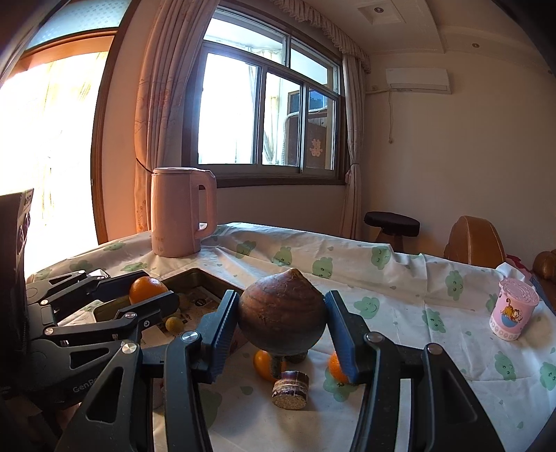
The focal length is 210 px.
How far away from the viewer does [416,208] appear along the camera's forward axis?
2.04m

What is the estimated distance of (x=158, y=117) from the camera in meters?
0.81

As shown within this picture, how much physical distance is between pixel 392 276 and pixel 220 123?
55.23 inches

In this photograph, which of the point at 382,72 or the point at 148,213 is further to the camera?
the point at 382,72

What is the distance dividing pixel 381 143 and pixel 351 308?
8.192 ft

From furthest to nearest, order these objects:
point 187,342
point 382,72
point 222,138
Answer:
point 382,72 > point 222,138 > point 187,342

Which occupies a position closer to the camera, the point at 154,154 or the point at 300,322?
the point at 300,322

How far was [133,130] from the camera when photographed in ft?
2.63

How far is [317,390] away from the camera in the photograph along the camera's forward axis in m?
0.18

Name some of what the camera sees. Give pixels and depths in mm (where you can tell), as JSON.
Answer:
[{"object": "stool", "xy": [392, 223], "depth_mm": 1798}, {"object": "brown bulb-shaped fruit", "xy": [281, 306], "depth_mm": 95}, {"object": "pink cup", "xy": [514, 313]}]

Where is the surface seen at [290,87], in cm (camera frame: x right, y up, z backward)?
(9.4, 139.6, -160.4)

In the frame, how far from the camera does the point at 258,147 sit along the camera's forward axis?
149.5 centimetres

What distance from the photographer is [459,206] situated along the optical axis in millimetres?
1660

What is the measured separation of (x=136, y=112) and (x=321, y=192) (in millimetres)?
1753

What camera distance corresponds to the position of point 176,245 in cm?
47.5

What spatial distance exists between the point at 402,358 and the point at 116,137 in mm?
1266

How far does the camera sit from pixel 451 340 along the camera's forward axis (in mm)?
217

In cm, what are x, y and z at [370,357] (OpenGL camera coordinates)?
(3.4, -4.4, -6.6)
